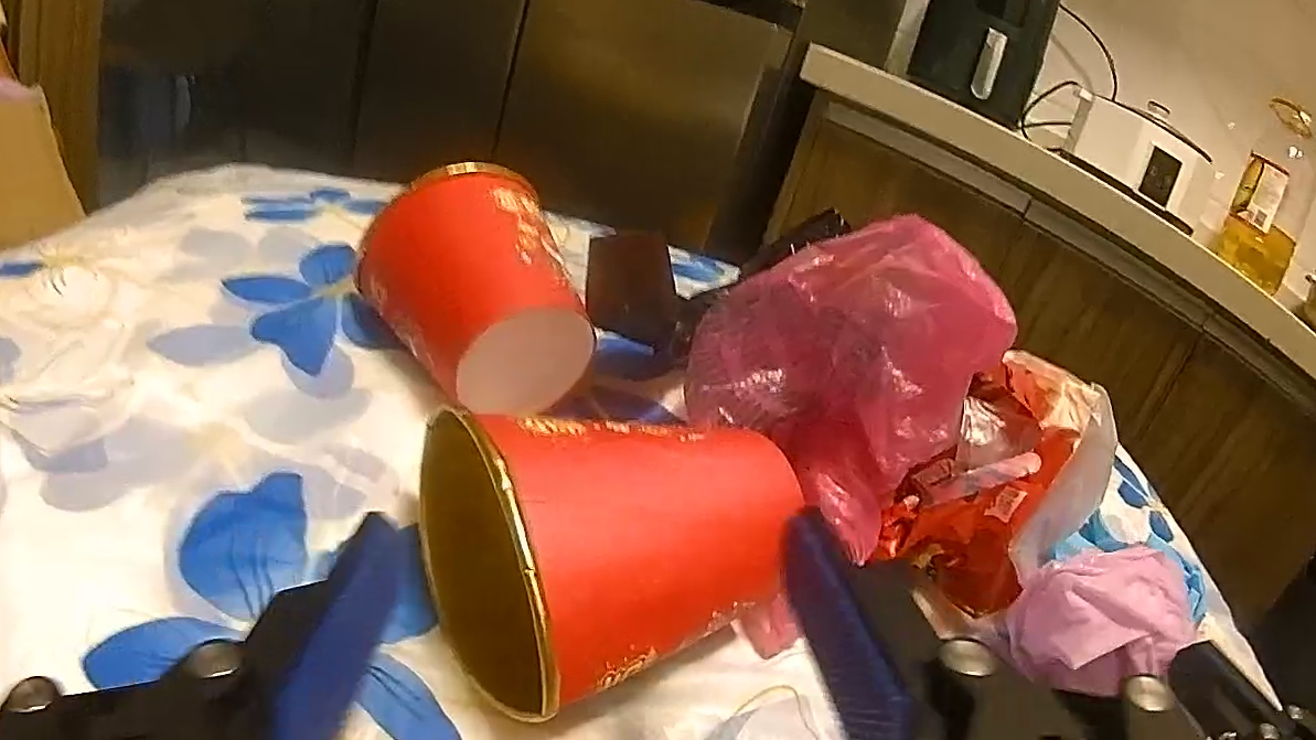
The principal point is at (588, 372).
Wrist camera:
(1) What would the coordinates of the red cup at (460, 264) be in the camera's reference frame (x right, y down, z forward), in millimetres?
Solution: (-43, -30, 224)
